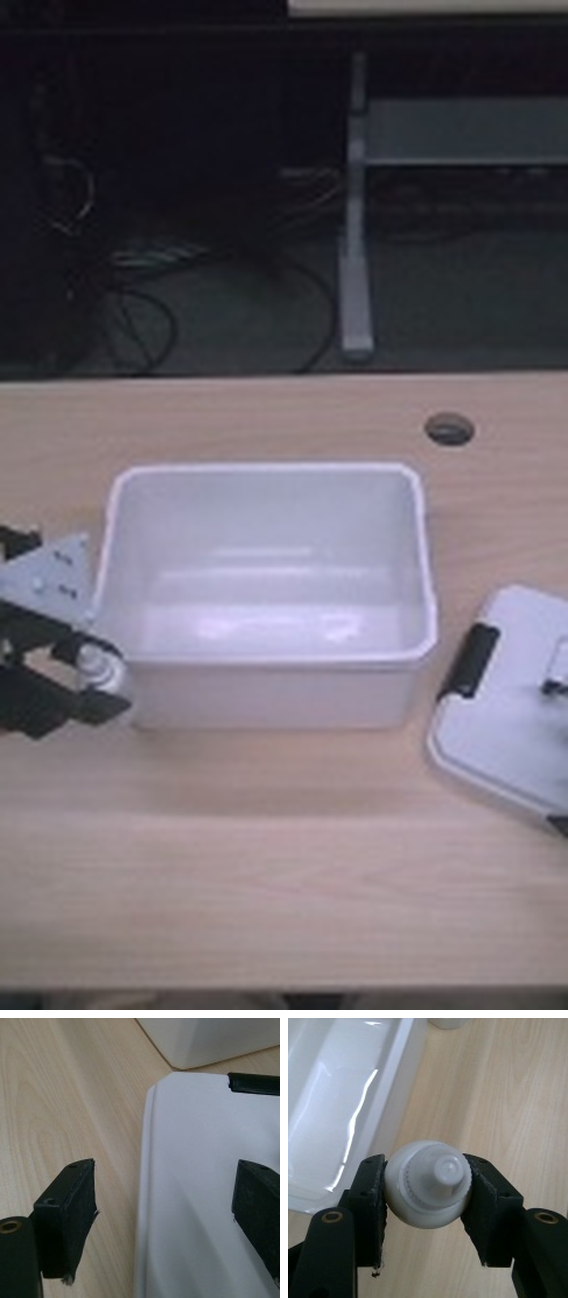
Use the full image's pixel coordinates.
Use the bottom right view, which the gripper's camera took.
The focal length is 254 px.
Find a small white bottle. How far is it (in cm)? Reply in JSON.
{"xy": [428, 1183], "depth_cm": 7.8}
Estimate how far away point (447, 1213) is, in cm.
8.7
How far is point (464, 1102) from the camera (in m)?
0.278
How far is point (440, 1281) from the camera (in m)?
0.238
